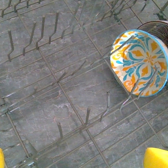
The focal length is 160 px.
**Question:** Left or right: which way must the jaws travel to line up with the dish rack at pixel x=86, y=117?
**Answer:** right

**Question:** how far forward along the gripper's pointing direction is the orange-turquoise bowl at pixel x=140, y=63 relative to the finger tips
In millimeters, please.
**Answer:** 253 mm

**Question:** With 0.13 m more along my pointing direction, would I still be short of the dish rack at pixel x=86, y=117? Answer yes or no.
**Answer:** yes

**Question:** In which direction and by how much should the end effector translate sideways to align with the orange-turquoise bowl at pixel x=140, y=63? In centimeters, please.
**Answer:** right by 13.5 cm

